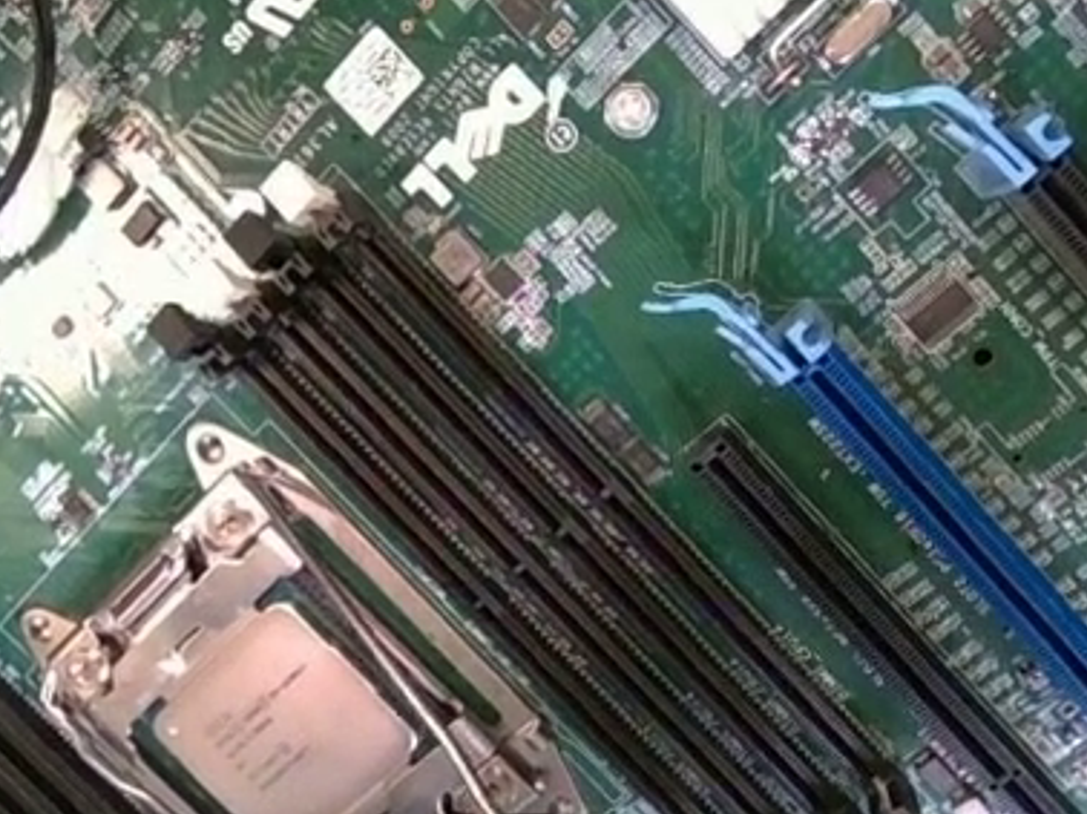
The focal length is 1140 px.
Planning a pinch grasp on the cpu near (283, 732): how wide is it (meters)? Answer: 0.040 meters
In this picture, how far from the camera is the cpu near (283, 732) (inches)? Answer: 8.5 inches
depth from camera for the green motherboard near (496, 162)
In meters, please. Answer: 0.184 meters
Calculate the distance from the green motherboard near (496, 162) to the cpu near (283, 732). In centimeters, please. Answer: 11.1 centimeters
